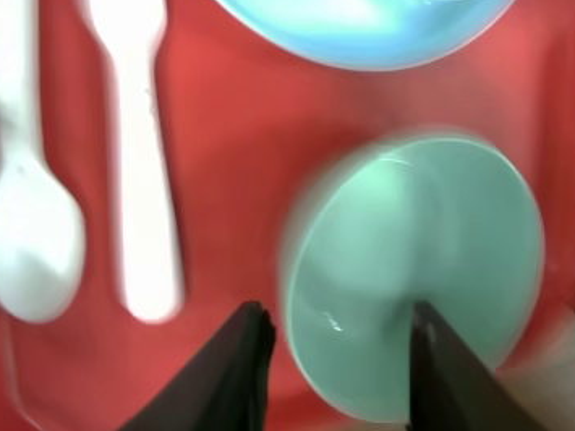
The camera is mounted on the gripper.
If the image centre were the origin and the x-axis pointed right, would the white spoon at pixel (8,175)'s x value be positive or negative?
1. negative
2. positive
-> 1. negative
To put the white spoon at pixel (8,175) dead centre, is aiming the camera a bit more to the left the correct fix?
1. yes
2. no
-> 1. yes
